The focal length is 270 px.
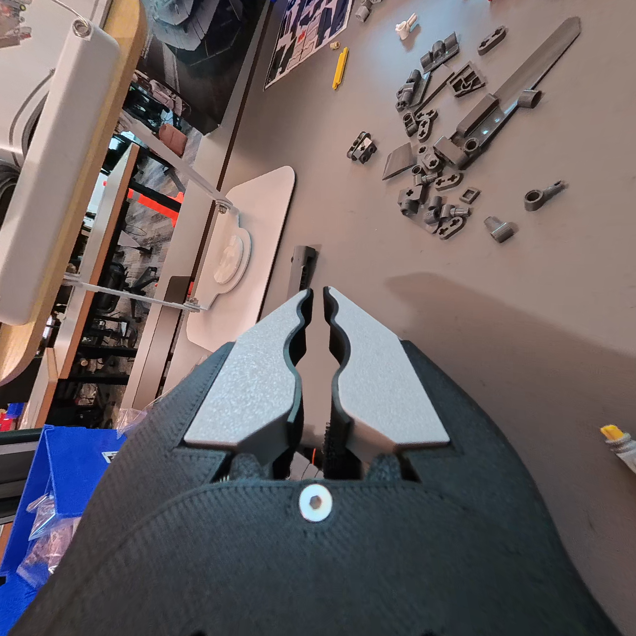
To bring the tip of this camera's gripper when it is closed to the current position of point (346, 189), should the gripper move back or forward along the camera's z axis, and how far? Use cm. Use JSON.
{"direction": "forward", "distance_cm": 8.3}

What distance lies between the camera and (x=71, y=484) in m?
0.280

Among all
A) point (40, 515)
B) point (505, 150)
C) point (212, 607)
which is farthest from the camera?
point (40, 515)

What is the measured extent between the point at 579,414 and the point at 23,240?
0.321 m

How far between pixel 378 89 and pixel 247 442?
29.5 cm

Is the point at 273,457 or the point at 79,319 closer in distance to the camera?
the point at 273,457

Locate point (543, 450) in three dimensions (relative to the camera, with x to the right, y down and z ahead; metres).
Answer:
(0.097, 0.057, 0.115)

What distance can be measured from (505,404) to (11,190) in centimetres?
32.0

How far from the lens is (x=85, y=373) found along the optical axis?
5.166 feet

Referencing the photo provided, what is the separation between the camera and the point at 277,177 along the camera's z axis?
30.9 cm

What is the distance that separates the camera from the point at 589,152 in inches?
5.02

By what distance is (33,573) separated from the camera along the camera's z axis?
371 mm

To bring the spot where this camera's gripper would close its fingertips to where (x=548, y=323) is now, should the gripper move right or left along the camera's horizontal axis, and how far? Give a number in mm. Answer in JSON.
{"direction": "right", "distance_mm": 106}

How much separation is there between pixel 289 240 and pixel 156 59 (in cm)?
41.2

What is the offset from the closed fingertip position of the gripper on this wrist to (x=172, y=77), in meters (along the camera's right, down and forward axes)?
(-0.235, -0.373, 0.279)

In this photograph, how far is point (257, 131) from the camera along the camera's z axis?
0.383 m

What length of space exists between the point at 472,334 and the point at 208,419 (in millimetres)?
135

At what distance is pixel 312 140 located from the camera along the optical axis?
0.284 m

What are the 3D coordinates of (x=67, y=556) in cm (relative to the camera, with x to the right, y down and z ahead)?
(-4.3, 4.1, 4.6)

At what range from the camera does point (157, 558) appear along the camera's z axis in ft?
0.140

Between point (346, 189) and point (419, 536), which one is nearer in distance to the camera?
point (419, 536)

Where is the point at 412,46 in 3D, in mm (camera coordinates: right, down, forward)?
(78, -223, 219)

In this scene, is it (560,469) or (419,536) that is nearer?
(419,536)

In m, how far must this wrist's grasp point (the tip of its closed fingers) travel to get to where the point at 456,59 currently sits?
0.197

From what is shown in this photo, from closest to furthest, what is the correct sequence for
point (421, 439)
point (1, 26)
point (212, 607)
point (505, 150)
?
point (212, 607) < point (421, 439) < point (505, 150) < point (1, 26)

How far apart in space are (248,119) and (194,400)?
480 mm

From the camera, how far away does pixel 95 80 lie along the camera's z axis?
18.6 cm
